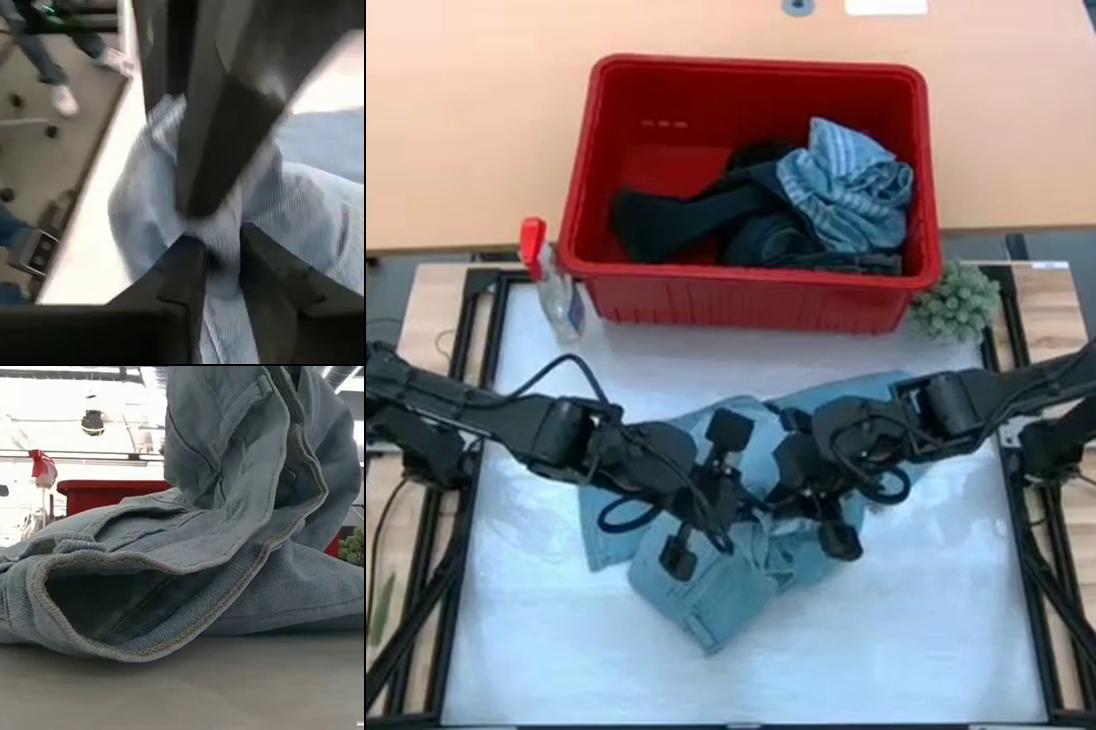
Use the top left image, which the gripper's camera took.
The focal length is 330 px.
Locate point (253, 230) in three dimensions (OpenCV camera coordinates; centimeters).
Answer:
(2.1, 1.4, 9.7)

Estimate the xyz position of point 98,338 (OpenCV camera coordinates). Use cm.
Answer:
(-0.9, 1.6, 3.4)

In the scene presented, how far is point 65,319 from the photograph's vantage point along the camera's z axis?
0.112 feet

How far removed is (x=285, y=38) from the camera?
0.070 metres

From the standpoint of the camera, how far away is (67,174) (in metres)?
1.557

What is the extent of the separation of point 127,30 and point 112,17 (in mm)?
128

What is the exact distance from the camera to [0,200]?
5.136 feet

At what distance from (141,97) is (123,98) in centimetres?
2.9

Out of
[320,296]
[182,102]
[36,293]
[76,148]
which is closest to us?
[320,296]

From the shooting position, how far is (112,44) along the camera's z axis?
1877 mm

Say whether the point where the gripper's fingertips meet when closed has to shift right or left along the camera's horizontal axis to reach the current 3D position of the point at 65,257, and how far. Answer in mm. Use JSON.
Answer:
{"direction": "left", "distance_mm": 159}

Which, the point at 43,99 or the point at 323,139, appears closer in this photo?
the point at 323,139

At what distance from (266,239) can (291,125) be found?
14.54 inches

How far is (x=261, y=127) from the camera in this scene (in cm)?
7.7

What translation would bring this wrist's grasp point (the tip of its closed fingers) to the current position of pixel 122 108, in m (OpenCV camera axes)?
(-0.105, -0.133, 0.402)

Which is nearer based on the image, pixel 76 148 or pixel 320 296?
pixel 320 296

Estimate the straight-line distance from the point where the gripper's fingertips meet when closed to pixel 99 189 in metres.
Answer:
0.364

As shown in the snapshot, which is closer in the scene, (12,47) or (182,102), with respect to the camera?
(182,102)

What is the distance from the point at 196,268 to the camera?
73mm

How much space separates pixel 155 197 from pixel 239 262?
0.104 feet

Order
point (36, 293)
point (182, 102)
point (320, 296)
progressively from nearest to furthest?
1. point (320, 296)
2. point (182, 102)
3. point (36, 293)

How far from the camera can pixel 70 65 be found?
6.407 feet

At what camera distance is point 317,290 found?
6.2 cm

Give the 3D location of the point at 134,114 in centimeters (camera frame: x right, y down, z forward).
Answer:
(-7.1, -10.2, 50.0)

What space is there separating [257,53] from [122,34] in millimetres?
515

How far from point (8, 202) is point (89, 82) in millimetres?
777

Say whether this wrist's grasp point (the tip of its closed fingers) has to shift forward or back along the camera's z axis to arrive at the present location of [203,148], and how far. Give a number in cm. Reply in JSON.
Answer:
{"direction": "back", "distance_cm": 3.0}
